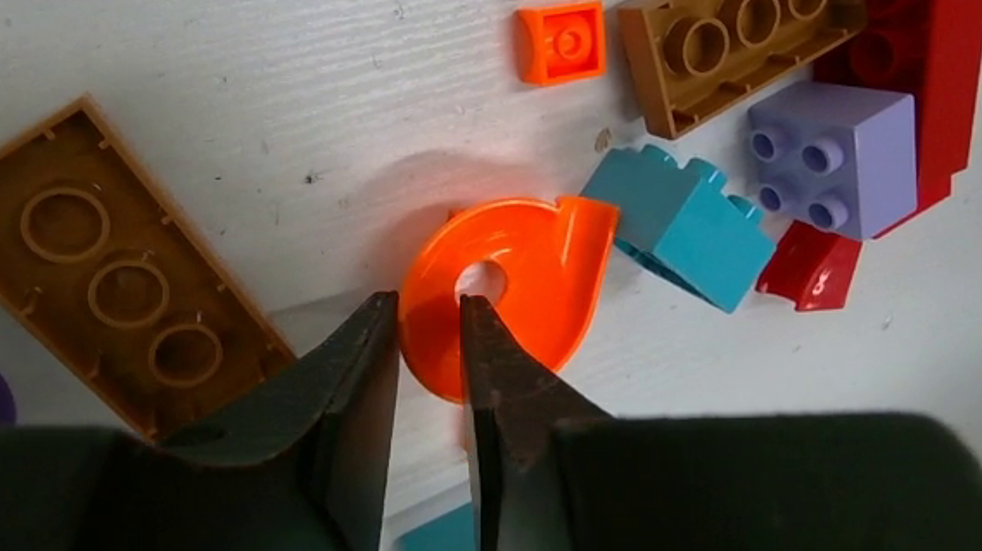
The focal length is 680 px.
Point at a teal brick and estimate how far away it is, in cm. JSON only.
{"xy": [680, 221], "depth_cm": 14.0}
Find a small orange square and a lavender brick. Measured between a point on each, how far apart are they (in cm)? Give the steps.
Small orange square: pixel (561, 42), depth ≈ 14.2 cm
Lavender brick: pixel (832, 156), depth ≈ 15.6 cm
Gap across the image ≈ 6.9 cm
Depth gap = 15.6 - 14.2 = 1.4 cm
Distance = sqrt(gap across the image^2 + depth gap^2) = sqrt(6.9^2 + 1.4^2) = 7.0 cm
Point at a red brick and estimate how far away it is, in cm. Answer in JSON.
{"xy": [922, 35], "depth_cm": 15.5}
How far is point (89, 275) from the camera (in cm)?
11.8
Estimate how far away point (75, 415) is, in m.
0.133
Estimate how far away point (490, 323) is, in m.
0.120
